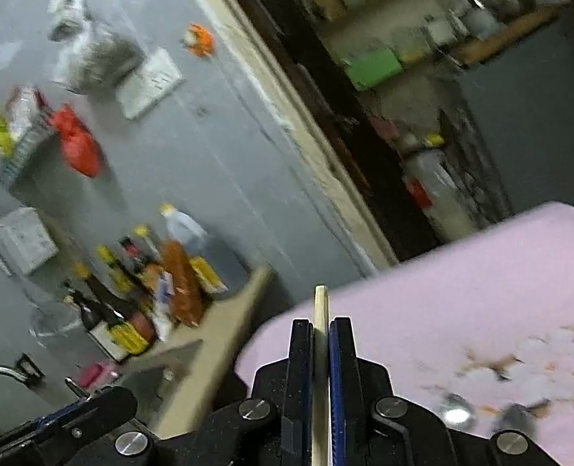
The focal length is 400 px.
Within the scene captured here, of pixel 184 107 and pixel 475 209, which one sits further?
pixel 475 209

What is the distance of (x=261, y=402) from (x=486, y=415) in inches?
12.12

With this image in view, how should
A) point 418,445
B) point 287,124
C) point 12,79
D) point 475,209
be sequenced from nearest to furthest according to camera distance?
point 418,445 < point 287,124 < point 12,79 < point 475,209

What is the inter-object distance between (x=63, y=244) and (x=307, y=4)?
155.5 centimetres

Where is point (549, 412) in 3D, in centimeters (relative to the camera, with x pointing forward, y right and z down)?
(24.8, 21.4, 15.0)

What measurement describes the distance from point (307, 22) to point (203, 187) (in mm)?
951

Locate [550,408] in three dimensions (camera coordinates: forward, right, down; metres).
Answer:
(0.251, 0.217, 0.149)

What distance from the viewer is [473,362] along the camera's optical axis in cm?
35.5

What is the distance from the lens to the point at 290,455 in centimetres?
6.8

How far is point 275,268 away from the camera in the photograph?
93.3 centimetres

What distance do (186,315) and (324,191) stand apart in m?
0.414

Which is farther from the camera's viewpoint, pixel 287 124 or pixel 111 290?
pixel 111 290

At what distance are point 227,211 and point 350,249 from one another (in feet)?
0.948

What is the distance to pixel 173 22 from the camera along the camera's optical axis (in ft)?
2.353

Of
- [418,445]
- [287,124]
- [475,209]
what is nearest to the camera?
[418,445]

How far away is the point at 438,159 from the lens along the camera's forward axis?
1646 millimetres

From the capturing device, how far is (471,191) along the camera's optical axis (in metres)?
1.644

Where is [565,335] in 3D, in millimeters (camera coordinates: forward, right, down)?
(299, 263, 99)

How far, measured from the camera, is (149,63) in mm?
764

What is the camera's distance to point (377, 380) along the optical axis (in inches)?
3.58

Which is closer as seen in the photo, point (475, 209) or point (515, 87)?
point (515, 87)

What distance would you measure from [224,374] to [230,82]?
22.08 inches

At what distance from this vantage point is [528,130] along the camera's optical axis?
95.3 cm
